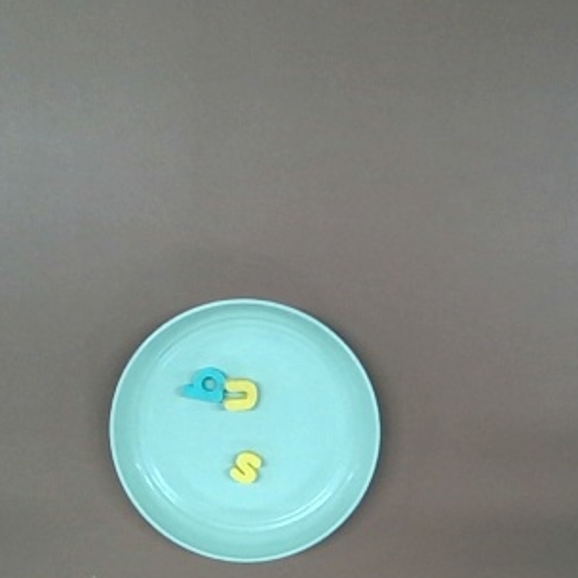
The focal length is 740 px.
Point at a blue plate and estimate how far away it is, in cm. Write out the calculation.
Location: (310, 426)
Edges: (111, 431), (379, 431)
Span in pixels = 379 - 111 = 268 px
Real span ~ 19.8 cm
Depth = focal length * real span / span in pixels = 740 * 19.8 / 268 = 54.7 cm
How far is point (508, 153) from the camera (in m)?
0.534
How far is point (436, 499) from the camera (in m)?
0.579
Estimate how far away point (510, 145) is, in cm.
53.3
